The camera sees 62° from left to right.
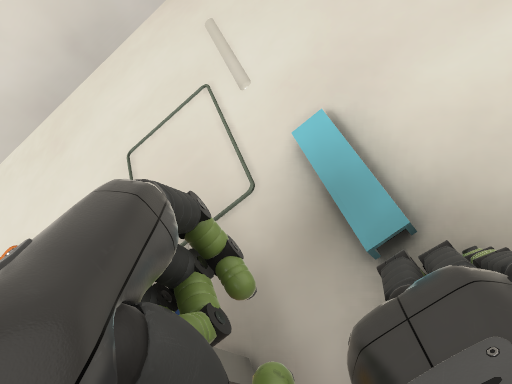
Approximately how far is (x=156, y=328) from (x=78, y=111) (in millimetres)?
637

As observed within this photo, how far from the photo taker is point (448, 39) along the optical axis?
0.306m

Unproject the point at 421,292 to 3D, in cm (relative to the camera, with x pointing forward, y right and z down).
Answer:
(14.6, 5.7, 3.5)

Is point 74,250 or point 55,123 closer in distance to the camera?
point 74,250

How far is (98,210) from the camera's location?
0.114 meters

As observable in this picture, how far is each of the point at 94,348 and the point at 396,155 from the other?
0.810ft

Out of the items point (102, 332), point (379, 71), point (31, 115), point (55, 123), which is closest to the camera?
point (102, 332)

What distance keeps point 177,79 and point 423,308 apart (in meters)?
0.444

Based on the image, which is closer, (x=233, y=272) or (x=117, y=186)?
(x=117, y=186)

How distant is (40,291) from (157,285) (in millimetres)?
105

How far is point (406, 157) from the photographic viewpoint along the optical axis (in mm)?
281

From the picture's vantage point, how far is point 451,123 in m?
0.273

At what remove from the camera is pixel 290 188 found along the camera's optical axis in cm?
32.8

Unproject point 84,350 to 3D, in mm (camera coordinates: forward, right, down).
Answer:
(78, -32, 29)

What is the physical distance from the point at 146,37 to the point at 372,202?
50.3cm

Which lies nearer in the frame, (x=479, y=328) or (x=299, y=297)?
(x=479, y=328)

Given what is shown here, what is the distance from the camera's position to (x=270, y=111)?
385mm

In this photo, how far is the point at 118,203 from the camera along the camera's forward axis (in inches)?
4.68

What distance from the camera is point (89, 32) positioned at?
81.7 cm

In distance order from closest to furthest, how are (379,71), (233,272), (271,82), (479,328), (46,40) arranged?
(479,328), (233,272), (379,71), (271,82), (46,40)

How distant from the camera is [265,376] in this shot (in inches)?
6.03

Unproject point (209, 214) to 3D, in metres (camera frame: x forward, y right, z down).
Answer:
(0.190, -0.021, 0.010)

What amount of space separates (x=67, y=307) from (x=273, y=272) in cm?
22.7
